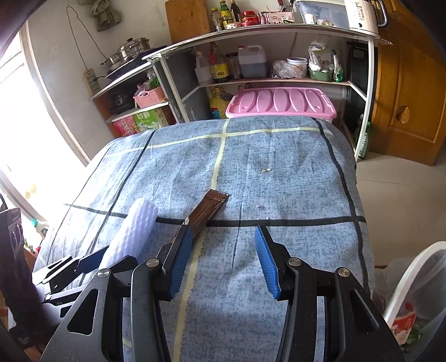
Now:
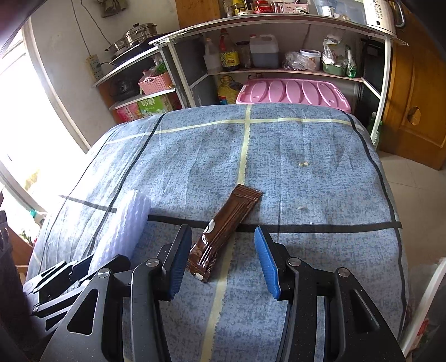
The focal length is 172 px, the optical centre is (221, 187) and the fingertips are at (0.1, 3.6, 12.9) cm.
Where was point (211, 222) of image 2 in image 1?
[186, 219]
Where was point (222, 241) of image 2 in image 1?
[194, 234]
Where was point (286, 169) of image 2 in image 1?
[250, 175]
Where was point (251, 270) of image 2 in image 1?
[216, 256]
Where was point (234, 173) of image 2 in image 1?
[208, 180]
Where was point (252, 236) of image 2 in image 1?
[219, 230]
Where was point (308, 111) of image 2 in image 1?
[279, 121]
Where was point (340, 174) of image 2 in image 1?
[299, 176]
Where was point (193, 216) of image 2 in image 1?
[175, 216]
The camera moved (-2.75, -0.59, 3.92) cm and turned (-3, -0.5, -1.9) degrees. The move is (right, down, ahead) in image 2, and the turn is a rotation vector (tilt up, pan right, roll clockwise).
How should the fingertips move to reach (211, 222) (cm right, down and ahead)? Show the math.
Match in image 1: (186, 219)
Lens distortion: small
Without the rotation = (186, 219) rotated by (3, 0.5, 1.9) degrees = (187, 209)
Shift in x = 187 - 211 = -24 px
Pixels from centre = 187 - 221 = -34 px
Depth = (focal length × move right - pixels from centre × move ahead) / shift = (172 × (-2.75) - (-34) × 3.92) / (-24) = (-473 - (-133.28)) / (-24) = -339.72 / (-24) = 14.2 cm
Right of the camera = (x - centre x) × depth / focal length = (211 - 221) × 14.2 / 172 = -0.8 cm
Down from the camera = (y - centre y) × depth / focal length = (222 - 187) × 14.2 / 172 = 2.9 cm
Offset = (right, down, depth) - fingertips = (-0.8, 2.9, 14.2) - (0.1, 3.6, 12.9) = (-0.9, -0.7, 1.3) cm
Between the fingers? maybe
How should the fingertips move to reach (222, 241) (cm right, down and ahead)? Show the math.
Match in image 1: (194, 234)
Lens distortion: small
Without the rotation = (194, 234) rotated by (3, 0.5, 1.9) degrees = (194, 224)
Shift in x = 194 - 222 = -28 px
Pixels from centre = 194 - 221 = -27 px
Depth = (focal length × move right - pixels from centre × move ahead) / shift = (172 × (-2.75) - (-27) × 3.92) / (-28) = (-473 - (-105.84)) / (-28) = -367.16 / (-28) = 13.1 cm
Right of the camera ≈ 0.1 cm
Down from the camera ≈ 4.3 cm
Offset = (right, down, depth) - fingertips = (0.1, 4.3, 13.1) - (0.1, 3.6, 12.9) = (0.0, 0.7, 0.2) cm
Between the fingers? yes
